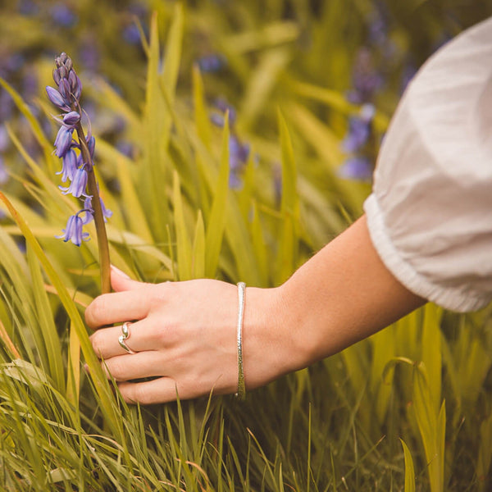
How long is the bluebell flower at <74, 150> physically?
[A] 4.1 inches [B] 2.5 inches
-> A
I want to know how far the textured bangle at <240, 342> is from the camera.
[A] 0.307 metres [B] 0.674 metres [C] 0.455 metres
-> C
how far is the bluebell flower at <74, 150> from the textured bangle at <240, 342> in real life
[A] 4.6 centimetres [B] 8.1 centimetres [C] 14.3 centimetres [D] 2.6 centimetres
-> C
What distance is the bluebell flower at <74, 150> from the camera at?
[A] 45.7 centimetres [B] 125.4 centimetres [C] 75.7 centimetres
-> A
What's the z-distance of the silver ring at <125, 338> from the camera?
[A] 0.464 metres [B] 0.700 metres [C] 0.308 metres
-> A
